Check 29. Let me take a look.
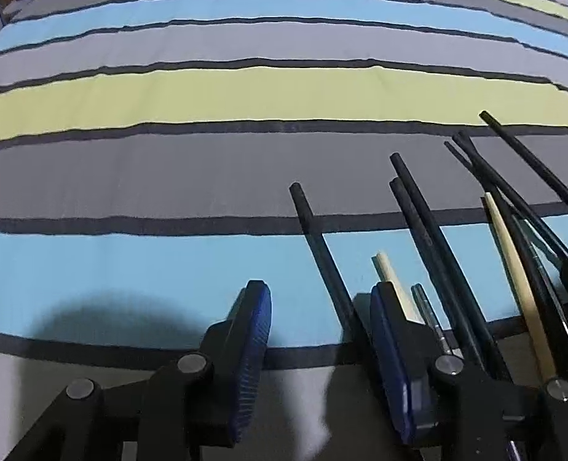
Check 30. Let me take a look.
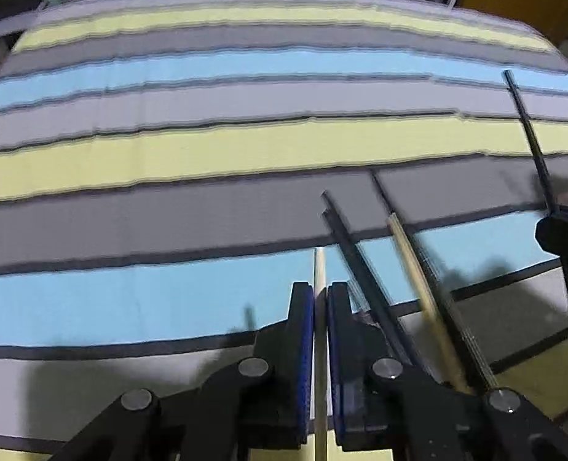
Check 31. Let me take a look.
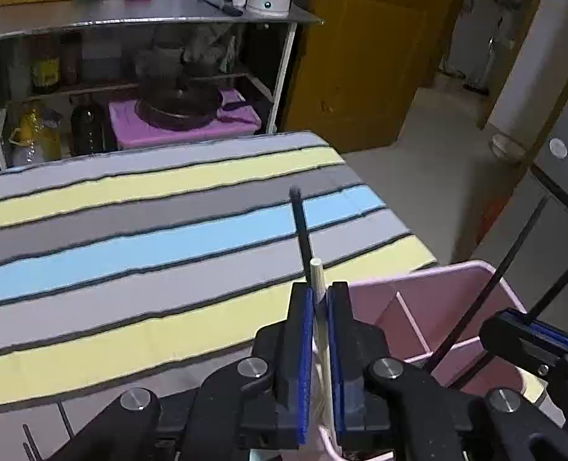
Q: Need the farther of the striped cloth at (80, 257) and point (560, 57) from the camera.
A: point (560, 57)
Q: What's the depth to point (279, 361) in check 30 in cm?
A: 8.9 cm
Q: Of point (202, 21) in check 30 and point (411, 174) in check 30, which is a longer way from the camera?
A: point (202, 21) in check 30
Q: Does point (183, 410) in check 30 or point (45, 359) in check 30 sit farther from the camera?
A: point (45, 359) in check 30
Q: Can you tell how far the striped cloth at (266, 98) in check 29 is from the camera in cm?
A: 18.0 cm
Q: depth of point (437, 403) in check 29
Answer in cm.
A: 6.7 cm
